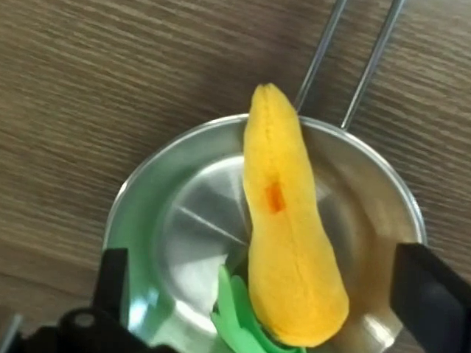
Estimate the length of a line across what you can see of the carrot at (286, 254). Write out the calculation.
Real size ~ 9.1 cm
Opposite edges: (249, 116), (312, 347)
Size in pixels = sqrt((312 - 249)**2 + (347 - 116)**2) = 239 px
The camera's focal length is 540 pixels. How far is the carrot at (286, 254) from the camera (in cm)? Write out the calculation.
Distance from the camera = focal length * real size / size in pixels = 540 * 9.1 / 239 = 20.6 cm
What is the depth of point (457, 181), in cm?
23.5
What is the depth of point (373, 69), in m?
0.219
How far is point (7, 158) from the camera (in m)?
0.258
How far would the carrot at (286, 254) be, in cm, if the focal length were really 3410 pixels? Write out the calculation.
Distance from the camera = focal length * real size / size in pixels = 3410 * 9.1 / 239 = 129.8 cm
